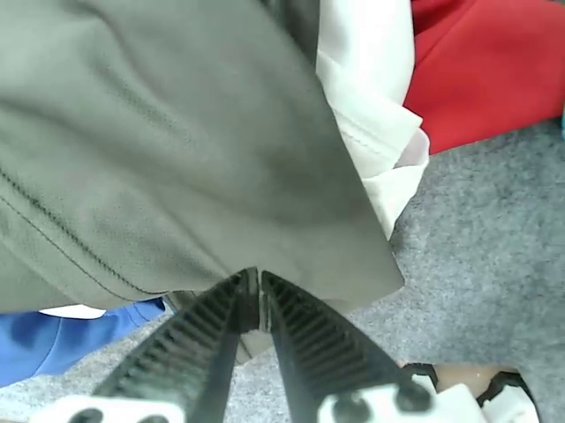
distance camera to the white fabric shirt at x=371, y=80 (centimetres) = 14
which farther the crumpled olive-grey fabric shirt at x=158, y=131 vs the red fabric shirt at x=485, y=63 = red fabric shirt
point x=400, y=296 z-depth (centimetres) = 22
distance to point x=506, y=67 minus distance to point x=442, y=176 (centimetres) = -4
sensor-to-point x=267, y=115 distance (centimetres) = 12
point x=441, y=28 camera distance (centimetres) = 16
